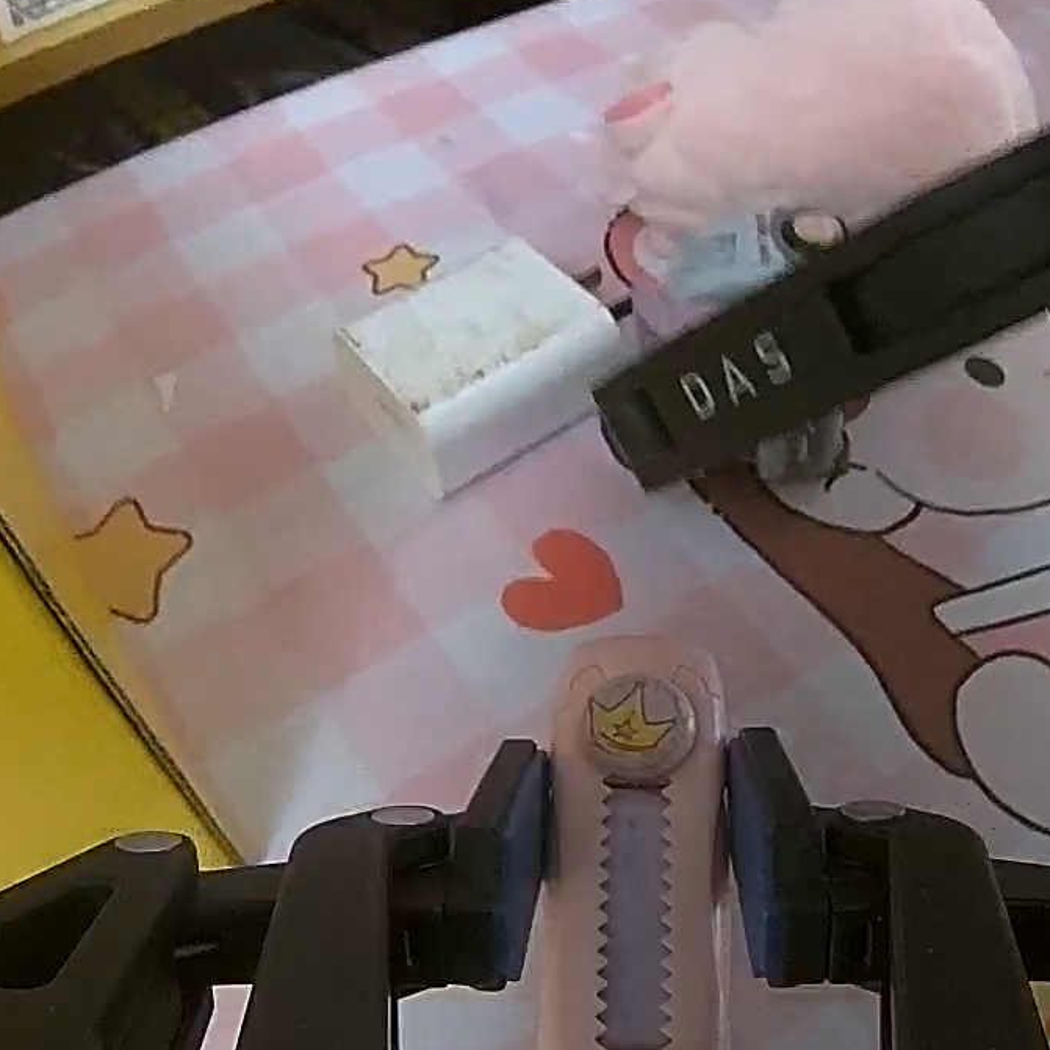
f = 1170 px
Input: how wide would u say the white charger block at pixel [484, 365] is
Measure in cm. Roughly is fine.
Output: Approx. 5 centimeters
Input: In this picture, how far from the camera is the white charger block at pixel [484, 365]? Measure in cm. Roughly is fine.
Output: Approx. 24 centimeters
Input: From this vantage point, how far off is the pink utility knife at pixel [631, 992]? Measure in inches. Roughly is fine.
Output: Approx. 5 inches
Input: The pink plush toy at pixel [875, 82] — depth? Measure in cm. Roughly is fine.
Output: Approx. 25 centimeters
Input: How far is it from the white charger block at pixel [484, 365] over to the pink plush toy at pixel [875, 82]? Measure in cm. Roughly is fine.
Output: Approx. 11 centimeters
